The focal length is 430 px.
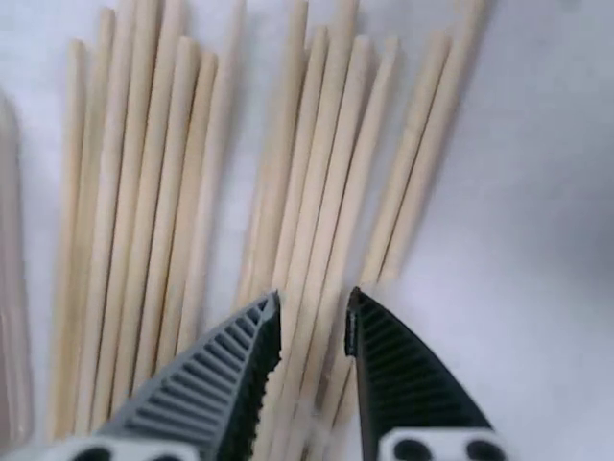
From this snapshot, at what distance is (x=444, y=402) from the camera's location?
84mm

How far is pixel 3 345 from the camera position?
15.2 centimetres

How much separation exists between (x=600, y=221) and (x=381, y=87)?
0.072 m

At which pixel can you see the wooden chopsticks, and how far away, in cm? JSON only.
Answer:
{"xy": [164, 192], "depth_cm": 13.4}

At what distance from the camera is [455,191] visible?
125 millimetres

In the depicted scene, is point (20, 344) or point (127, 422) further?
point (20, 344)

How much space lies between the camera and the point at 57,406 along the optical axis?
160 mm

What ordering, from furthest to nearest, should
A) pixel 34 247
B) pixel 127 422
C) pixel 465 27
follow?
pixel 34 247 > pixel 465 27 > pixel 127 422

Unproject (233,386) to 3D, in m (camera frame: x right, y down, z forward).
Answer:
(-0.015, 0.032, 0.091)

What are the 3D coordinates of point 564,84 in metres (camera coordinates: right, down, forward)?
(0.068, -0.039, 0.115)

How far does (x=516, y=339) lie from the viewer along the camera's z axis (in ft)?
0.439

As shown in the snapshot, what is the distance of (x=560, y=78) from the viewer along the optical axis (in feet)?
0.377

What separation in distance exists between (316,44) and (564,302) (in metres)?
0.104

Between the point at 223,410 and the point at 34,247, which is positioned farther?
the point at 34,247

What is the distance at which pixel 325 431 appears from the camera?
15.0 cm

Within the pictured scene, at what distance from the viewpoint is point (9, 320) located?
15.1cm

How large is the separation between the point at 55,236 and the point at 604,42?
17.3cm

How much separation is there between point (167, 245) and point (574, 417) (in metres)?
0.141
